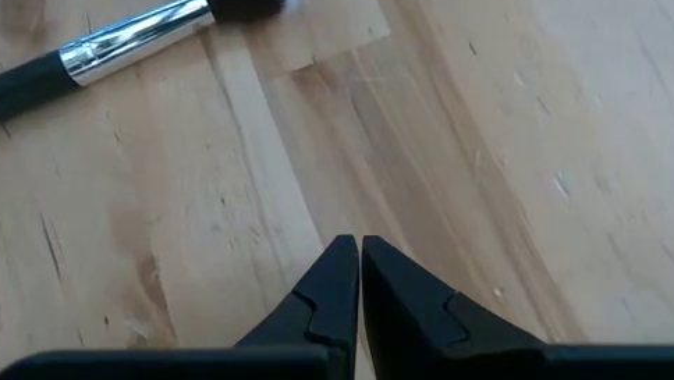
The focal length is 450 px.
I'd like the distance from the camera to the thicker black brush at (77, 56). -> Its depth is about 127 millimetres.
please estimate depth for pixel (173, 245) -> Roughly 121 millimetres from the viewpoint.
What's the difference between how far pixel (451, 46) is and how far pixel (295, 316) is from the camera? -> Approximately 69 millimetres.
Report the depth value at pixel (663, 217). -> I'd estimate 120 millimetres.
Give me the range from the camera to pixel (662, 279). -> It's about 116 millimetres away.
